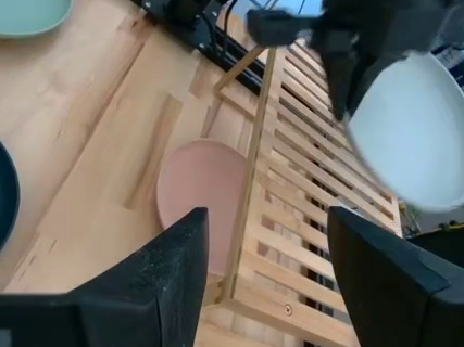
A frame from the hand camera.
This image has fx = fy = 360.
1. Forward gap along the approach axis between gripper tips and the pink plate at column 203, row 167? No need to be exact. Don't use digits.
thirty-nine centimetres
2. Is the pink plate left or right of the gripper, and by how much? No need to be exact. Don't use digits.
left six centimetres
